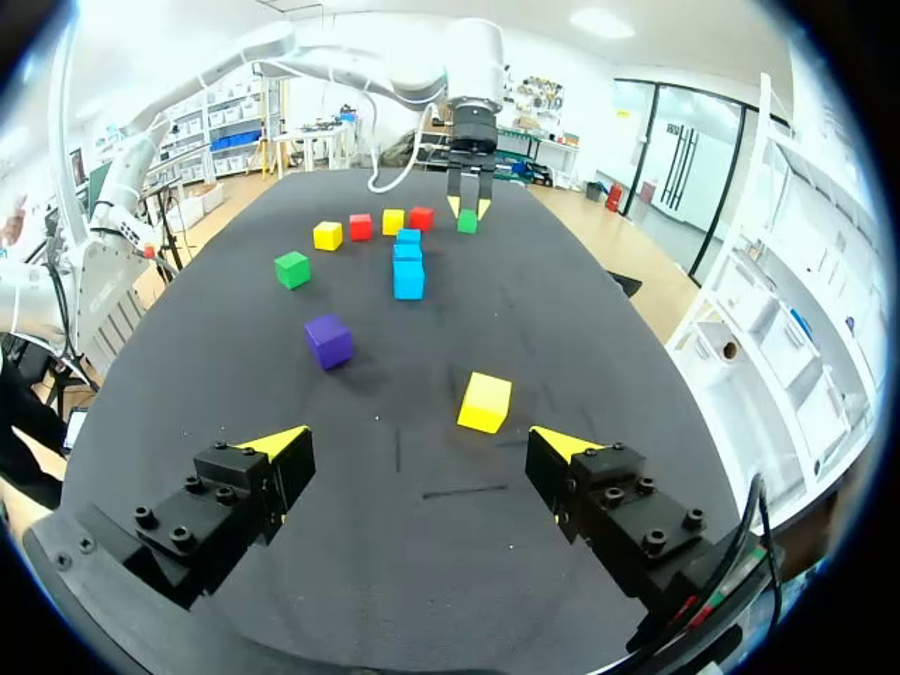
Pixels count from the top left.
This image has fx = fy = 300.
Q: Does the width of the lone yellow cube at <483, 400> exceed 70 millimetres?
(1) No (2) Yes
A: (1)
Q: please estimate depth for the lone yellow cube at <483, 400>
(1) 119 millimetres (2) 195 millimetres (3) 526 millimetres (4) 320 millimetres
A: (2)
